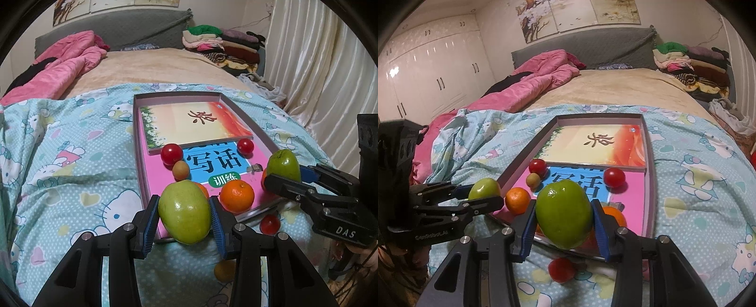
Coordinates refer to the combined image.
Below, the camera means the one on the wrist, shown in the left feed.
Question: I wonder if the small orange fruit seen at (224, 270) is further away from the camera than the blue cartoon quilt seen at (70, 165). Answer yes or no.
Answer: no

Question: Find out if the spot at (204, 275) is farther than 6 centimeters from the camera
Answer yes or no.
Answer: yes

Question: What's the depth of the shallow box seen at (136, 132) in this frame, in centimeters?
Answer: 22.0 centimeters

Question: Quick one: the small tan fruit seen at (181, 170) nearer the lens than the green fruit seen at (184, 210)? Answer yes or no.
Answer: no

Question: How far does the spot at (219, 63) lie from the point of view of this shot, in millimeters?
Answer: 1264 millimeters

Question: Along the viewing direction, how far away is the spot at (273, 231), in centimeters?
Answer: 14.7 centimeters

